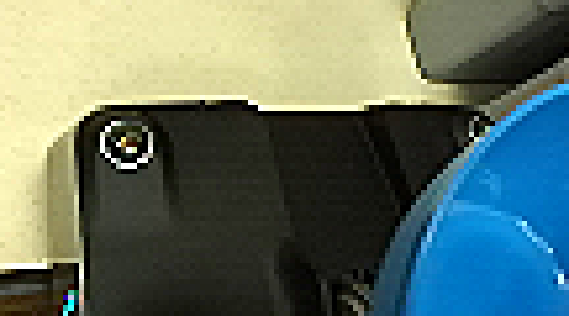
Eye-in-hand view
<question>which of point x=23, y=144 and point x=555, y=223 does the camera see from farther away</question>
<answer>point x=23, y=144</answer>
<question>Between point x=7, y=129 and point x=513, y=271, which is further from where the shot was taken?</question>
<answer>point x=7, y=129</answer>
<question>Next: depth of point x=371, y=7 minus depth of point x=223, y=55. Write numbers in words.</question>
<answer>nineteen centimetres</answer>
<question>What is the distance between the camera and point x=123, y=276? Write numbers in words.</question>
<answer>forty-seven centimetres</answer>
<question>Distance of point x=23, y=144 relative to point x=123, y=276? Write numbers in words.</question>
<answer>forty-one centimetres</answer>
